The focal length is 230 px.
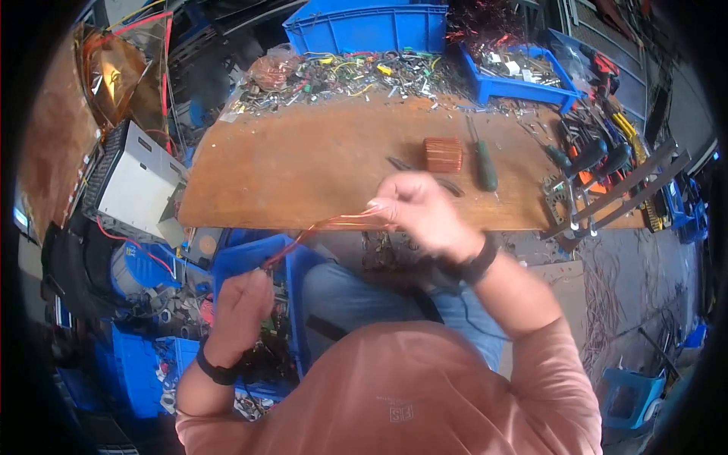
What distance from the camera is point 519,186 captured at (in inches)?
15.50

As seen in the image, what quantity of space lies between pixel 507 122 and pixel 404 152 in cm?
27.2

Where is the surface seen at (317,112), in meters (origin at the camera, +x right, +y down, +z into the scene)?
(-0.137, -0.282, 0.541)

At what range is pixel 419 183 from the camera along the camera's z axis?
233mm

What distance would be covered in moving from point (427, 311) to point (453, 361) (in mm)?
230

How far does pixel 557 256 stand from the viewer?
0.929 meters

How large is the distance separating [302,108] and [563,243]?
1.341m

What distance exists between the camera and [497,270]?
24.3cm

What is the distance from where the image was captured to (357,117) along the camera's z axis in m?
0.516

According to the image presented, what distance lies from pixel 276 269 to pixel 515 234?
1.158m

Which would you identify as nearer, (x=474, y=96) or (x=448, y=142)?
(x=448, y=142)

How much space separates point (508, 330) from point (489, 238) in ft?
2.906

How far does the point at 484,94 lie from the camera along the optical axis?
446 millimetres

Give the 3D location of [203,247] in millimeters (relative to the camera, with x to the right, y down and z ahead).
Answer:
(-701, 107, 792)

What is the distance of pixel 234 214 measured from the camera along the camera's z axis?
0.453 m

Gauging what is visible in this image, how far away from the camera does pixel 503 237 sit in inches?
41.04

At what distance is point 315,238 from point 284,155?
0.724 m

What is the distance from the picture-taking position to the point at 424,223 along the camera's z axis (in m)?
0.229

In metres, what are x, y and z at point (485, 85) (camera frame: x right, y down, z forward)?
(0.259, -0.308, 0.415)

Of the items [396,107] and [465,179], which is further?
[396,107]
